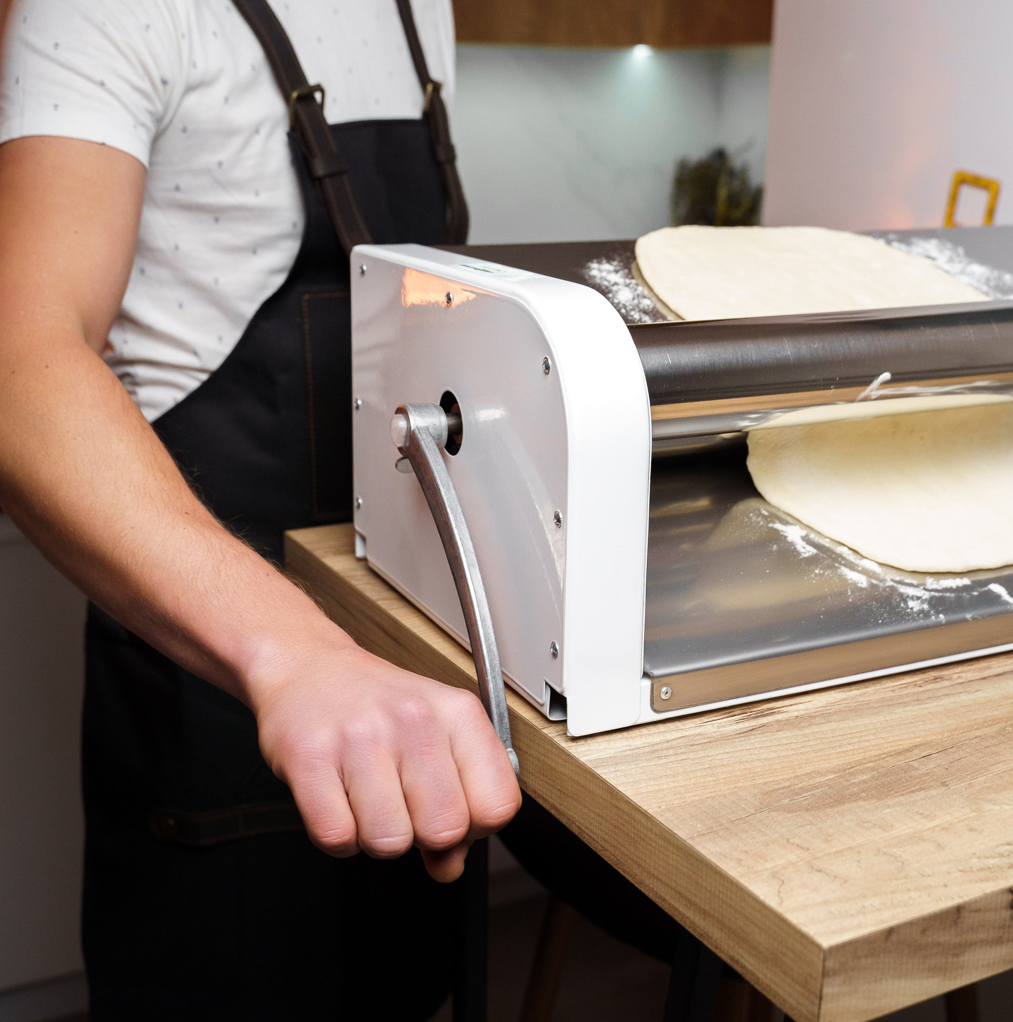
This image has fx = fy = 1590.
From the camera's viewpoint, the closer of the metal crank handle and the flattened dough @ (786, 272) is the metal crank handle.
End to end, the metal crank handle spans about 16.8 cm.
